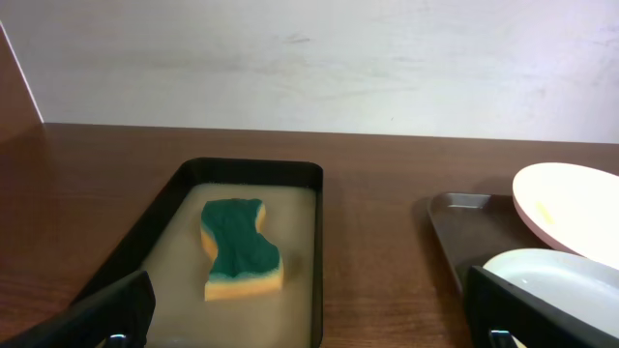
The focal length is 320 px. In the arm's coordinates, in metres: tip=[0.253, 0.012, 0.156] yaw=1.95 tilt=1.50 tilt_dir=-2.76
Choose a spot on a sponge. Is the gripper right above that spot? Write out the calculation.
Sponge: at (246, 275)
Where the gripper would land: below the image
Offset right in the image ~ -0.053 m
Offset up in the image ~ 0.130 m
Image right, in the arm's axes = (cos(yaw), sin(yaw)) = (cos(1.95), sin(1.95)) = (-0.370, 0.929)
Image up, in the arm's axes = (-sin(yaw), cos(yaw)) = (-0.929, -0.370)
Move = offset right * image right + offset up * image up = -0.053 * (-0.370, 0.929) + 0.130 * (-0.929, -0.370) = (-0.101, -0.097) m
Goal = tip + move = (0.253, 0.012) + (-0.101, -0.097) = (0.152, -0.085) m
Distance to move = sqrt((-0.101)**2 + (-0.097)**2) = 0.140 m
Lined up (within 0.02 m)? 0.140 >= 0.02, so no
